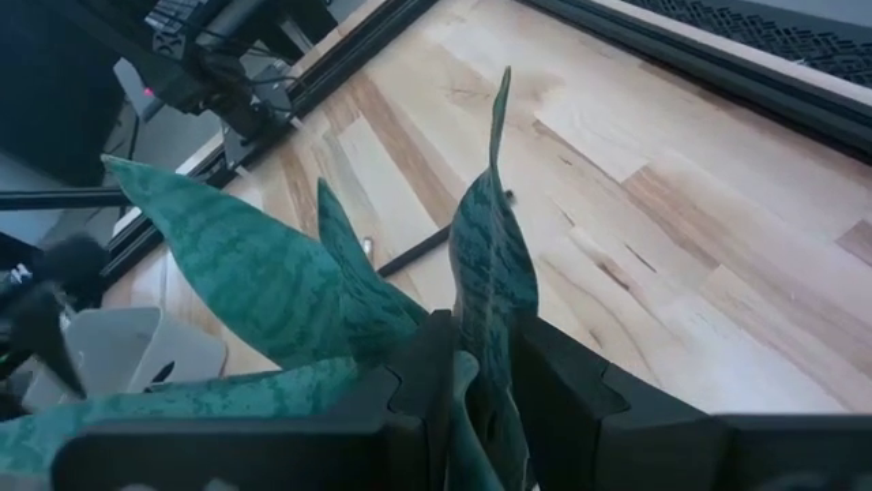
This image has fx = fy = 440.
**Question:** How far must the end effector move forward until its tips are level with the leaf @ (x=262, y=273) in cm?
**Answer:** 4.4 cm

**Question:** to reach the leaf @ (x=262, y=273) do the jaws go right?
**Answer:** nope

